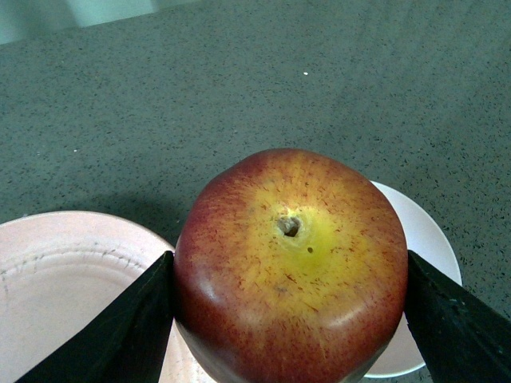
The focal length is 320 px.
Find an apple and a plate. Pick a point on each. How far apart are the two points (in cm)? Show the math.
Apple: at (291, 258), depth ≈ 8.1 cm
Plate: at (68, 262), depth ≈ 23.1 cm
Gap in the image plane ≈ 14.9 cm
Depth gap = 23.1 - 8.1 = 15.0 cm
Total distance = √(gap in the image plane² + depth gap²) = √(14.9² + 15.0²) = 21.1 cm
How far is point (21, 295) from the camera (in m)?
0.220
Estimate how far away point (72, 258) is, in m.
0.232
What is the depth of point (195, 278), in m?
0.083
